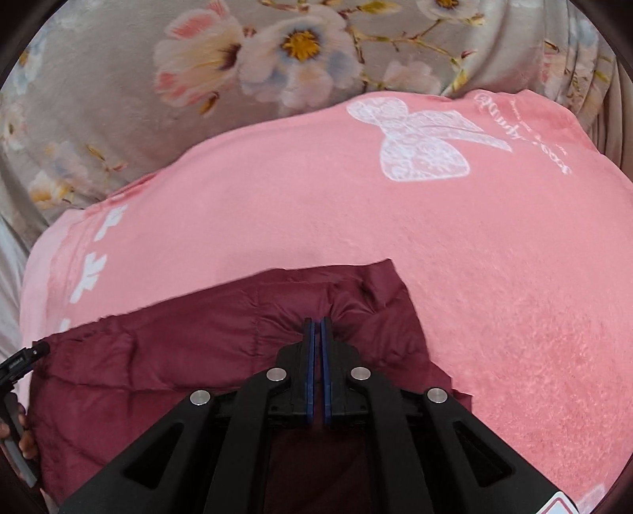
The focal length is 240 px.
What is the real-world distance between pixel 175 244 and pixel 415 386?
290 millimetres

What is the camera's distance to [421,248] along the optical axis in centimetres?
17.0

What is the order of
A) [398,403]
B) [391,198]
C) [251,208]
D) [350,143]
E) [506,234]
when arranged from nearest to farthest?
[398,403]
[506,234]
[391,198]
[251,208]
[350,143]

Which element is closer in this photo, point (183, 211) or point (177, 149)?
point (183, 211)

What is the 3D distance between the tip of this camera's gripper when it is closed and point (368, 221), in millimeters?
110

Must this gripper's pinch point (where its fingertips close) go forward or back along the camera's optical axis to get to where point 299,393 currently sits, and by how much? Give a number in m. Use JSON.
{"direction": "back", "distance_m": 0.057}

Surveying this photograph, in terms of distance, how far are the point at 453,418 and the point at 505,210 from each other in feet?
0.663

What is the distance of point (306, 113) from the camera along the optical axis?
0.408m

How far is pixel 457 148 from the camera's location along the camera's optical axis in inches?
9.50

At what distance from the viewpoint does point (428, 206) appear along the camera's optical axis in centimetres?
19.7

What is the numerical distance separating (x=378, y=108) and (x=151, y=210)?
1.396 feet

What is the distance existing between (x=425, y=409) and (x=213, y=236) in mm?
252

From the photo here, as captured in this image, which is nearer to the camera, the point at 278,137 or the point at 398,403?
the point at 398,403

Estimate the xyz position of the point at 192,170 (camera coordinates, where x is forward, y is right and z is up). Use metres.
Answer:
(0.349, -0.208, 0.157)

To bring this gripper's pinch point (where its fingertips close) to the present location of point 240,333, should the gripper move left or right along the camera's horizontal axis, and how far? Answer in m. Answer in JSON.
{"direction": "left", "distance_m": 0.043}

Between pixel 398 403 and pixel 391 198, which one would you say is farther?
pixel 391 198

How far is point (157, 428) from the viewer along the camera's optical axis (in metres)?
0.048

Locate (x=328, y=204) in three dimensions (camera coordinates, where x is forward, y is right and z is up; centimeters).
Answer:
(22.7, 1.0, 5.7)

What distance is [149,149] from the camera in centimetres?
36.9

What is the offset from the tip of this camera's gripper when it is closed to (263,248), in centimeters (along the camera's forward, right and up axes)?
(8.2, -4.9, 5.1)

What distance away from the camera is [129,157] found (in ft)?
1.192

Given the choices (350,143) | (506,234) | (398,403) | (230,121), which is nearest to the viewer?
(398,403)

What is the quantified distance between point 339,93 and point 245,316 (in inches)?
17.31

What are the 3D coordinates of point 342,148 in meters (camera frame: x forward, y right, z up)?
(0.286, 0.032, 0.149)

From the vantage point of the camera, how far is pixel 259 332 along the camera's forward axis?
12.4cm

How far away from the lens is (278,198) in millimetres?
251

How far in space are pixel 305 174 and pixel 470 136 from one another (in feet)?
0.801
